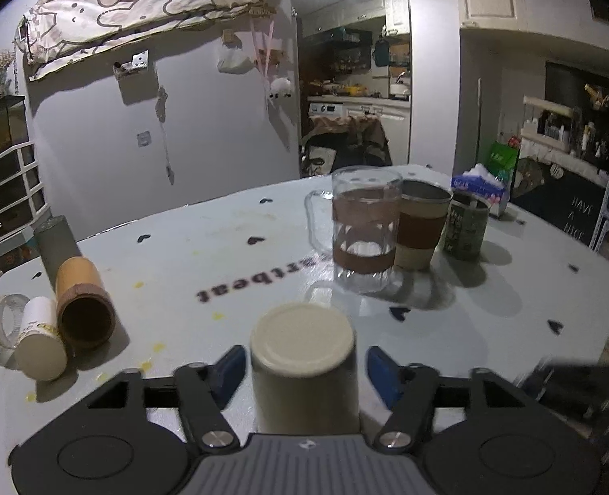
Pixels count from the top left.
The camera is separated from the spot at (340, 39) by 242.2 centimetres.
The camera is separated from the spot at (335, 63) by 310.8 centimetres.
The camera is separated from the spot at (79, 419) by 5.2 centimetres.
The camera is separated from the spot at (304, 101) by 317.7 centimetres.
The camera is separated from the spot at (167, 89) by 95.6 centimetres.
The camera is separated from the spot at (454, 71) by 145.1 centimetres.
